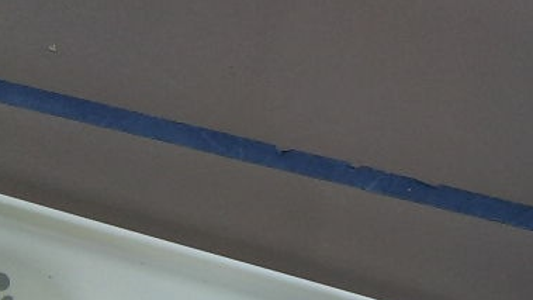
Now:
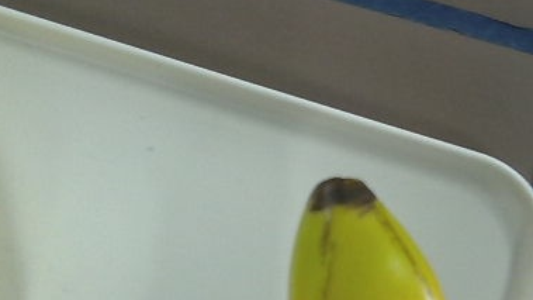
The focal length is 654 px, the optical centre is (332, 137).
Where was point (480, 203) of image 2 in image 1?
out of view
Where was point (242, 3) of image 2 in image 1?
[347, 213]
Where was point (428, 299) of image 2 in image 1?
out of view
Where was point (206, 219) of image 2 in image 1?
out of view
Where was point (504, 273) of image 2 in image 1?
out of view
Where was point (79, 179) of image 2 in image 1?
out of view
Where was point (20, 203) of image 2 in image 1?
out of view
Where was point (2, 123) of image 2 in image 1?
out of view
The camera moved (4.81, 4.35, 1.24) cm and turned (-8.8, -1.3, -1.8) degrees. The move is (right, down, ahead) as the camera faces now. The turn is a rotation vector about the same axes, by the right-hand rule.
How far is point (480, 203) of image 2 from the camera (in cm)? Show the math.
Same point in image 1: out of view, so can't triangulate
Depth ~ 25.0 cm
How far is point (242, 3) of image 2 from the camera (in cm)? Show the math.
Same point in image 1: (347, 213)
Lens distortion: small
With the camera's turn undone = (347, 213) rotated by (8.8, 1.3, 1.8) degrees = (361, 113)
Parallax in x = 361 - 242 = 119 px
Pixels from centre = 361 - 332 = 29 px
Depth = (focal length * move right - pixels from centre * move ahead) / parallax = (654 * 4.81 - 29 * 1.24) / 119 = (3145.74 - 35.96) / 119 = 3109.78 / 119 = 26.1 cm
